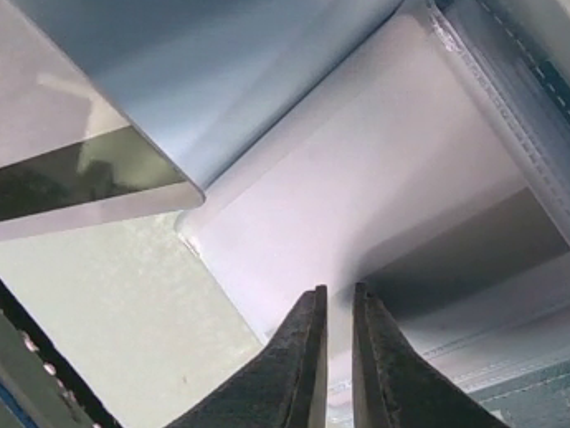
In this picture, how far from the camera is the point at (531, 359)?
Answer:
Around 131 millimetres.
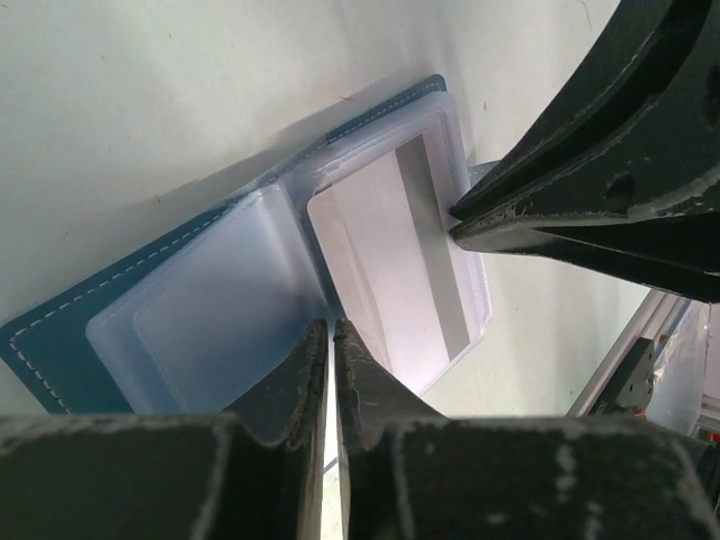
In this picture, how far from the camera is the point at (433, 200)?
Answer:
Around 167 millimetres.
